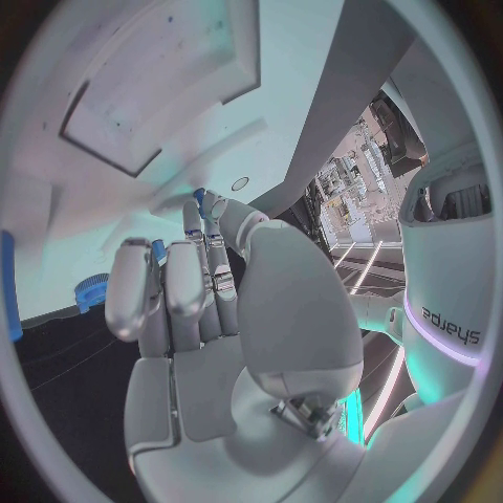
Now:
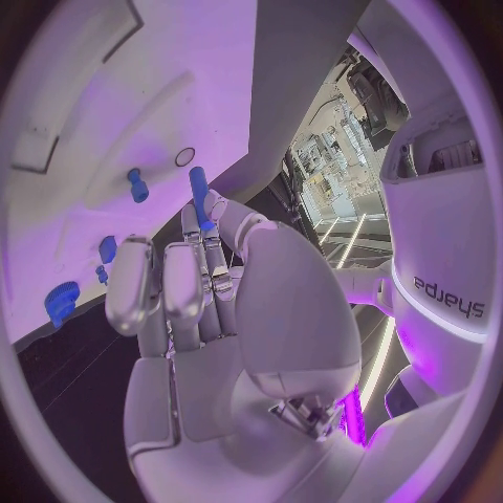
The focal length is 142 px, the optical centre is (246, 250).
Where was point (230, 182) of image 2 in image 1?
[261, 204]
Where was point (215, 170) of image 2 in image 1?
[255, 194]
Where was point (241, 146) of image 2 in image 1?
[280, 174]
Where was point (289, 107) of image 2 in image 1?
[324, 145]
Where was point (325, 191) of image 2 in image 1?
[343, 215]
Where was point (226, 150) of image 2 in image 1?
[269, 179]
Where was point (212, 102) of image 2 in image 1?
[271, 143]
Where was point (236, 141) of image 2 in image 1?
[278, 173]
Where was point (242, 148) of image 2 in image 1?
[281, 176]
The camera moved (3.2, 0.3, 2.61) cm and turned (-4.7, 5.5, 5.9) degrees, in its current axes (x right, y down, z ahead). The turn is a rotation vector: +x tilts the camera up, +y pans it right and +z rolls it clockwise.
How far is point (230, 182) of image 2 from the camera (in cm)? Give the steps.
In image 1: (261, 204)
Lens distortion: too large to triangulate
Estimated depth ~ 28.7 cm
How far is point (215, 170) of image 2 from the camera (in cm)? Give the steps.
In image 1: (255, 194)
Lens distortion: too large to triangulate
Estimated depth ~ 19.4 cm
